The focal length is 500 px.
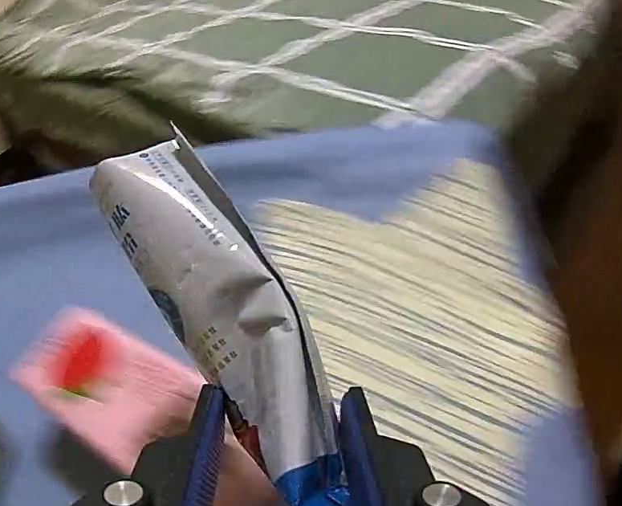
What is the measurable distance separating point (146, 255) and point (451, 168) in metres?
0.217

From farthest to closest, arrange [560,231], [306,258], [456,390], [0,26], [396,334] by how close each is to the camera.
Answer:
1. [0,26]
2. [560,231]
3. [306,258]
4. [396,334]
5. [456,390]

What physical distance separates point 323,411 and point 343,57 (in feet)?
2.774

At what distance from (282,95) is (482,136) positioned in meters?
0.515

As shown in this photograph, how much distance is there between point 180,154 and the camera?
131 mm

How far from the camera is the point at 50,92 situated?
117.6cm

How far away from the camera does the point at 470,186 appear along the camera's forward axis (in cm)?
28.0

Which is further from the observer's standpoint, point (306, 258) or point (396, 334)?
point (306, 258)

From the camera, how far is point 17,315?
0.861ft

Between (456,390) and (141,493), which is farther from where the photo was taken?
(456,390)

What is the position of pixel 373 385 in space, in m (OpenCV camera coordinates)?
(0.028, 0.058, 0.212)

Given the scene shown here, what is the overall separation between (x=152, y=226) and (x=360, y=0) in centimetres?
120.6

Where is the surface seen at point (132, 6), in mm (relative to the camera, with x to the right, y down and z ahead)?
(-571, -825, 1410)

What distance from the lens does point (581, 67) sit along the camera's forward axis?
3.498 ft

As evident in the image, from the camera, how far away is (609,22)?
1.302 meters

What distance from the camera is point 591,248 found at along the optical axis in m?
1.304

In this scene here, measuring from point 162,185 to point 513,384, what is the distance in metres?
0.170

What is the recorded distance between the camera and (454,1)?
42.62 inches

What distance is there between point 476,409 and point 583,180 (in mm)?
1618

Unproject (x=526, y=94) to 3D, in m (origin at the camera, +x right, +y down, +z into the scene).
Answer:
(0.379, -0.281, 0.779)

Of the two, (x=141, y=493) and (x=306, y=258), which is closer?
(x=141, y=493)

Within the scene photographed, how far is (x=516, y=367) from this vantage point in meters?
0.209

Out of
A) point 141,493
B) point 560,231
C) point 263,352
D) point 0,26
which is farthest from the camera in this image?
point 0,26
